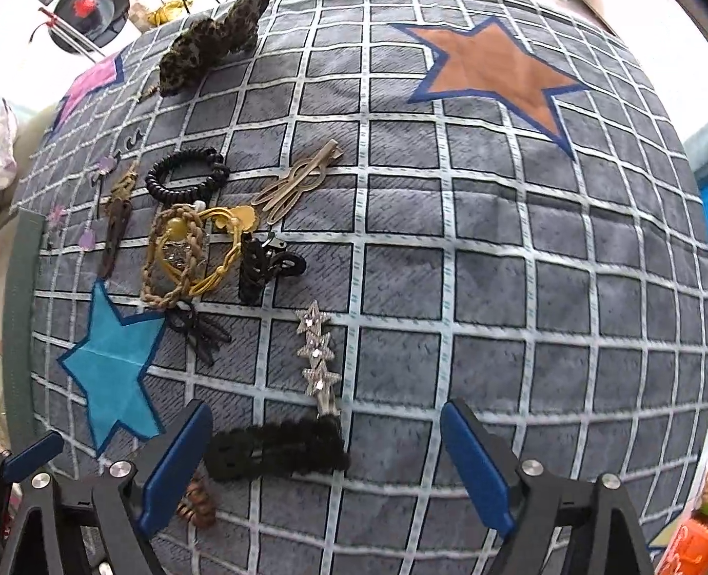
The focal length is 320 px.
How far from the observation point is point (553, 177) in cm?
14.7

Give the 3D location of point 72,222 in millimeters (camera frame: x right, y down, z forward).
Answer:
(-243, -66, 190)

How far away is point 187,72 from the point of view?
17.5cm

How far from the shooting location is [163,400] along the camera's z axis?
5.89 inches

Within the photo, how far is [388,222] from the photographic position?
0.497ft

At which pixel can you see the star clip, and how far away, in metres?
(317, 359), 0.140 metres

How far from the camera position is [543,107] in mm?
157

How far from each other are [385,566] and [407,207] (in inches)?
7.41

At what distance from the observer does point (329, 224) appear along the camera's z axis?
156 mm

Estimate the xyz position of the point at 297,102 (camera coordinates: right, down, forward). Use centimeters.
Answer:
(-3.3, -12.0, 17.6)

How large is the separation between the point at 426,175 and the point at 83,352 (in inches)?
10.09

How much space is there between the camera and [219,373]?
0.488ft

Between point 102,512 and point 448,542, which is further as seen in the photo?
point 448,542

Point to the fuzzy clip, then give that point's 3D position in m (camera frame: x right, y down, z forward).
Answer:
[277, 454], at (-0.035, 0.079, 0.132)

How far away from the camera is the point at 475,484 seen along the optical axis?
0.243 feet

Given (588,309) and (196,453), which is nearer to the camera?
(196,453)

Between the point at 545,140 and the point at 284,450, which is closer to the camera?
the point at 284,450

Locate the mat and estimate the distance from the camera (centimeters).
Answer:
(488,302), 14.0 centimeters

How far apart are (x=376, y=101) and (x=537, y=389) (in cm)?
18.0

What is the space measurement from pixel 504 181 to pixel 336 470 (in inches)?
6.70

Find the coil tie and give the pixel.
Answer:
(198, 502)
